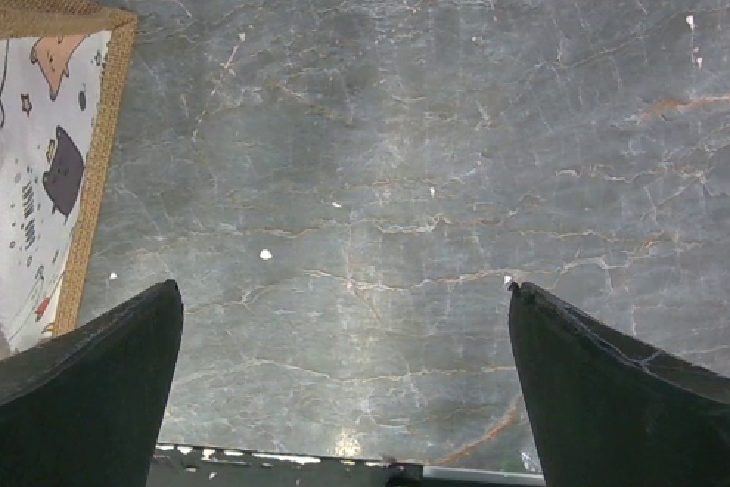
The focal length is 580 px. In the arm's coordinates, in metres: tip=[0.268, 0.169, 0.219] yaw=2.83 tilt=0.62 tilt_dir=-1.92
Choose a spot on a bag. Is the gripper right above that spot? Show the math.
Bag: at (37, 55)
Spot straight below the gripper: (335, 174)
Gap right in the picture ≈ -0.123 m
Gap up in the picture ≈ 0.065 m
Picture right, in the arm's axes = (cos(yaw), sin(yaw)) = (cos(2.83), sin(2.83)) = (-0.952, 0.307)
Picture up, in the arm's axes = (-sin(yaw), cos(yaw)) = (-0.307, -0.952)
Move = gap right · picture right + gap up · picture up = -0.123 · (-0.952, 0.307) + 0.065 · (-0.307, -0.952) = (0.097, -0.100) m
Goal = tip + move = (0.268, 0.169) + (0.097, -0.100) = (0.365, 0.069) m
Distance to move = √(0.097² + (-0.100)²) = 0.139 m
Lined up (within 0.02 m)? 0.139 ≥ 0.02, so no
